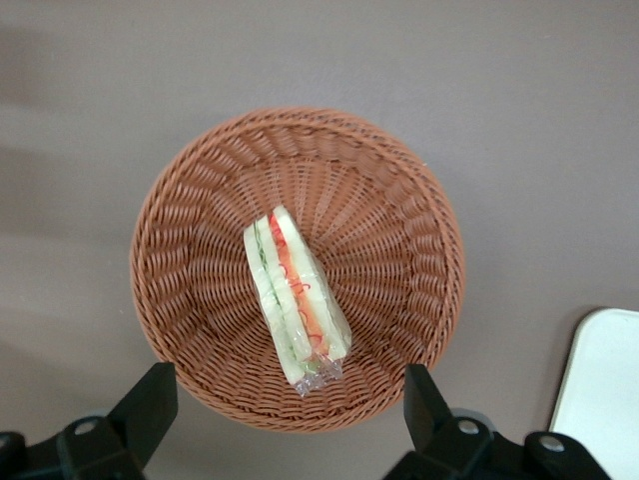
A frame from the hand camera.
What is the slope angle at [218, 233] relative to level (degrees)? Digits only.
4
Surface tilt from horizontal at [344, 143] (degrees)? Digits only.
67
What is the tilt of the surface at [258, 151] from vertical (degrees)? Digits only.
30
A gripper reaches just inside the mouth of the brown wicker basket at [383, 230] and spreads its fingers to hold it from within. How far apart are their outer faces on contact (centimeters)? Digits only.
27.3
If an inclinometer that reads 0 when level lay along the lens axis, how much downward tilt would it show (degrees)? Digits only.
81
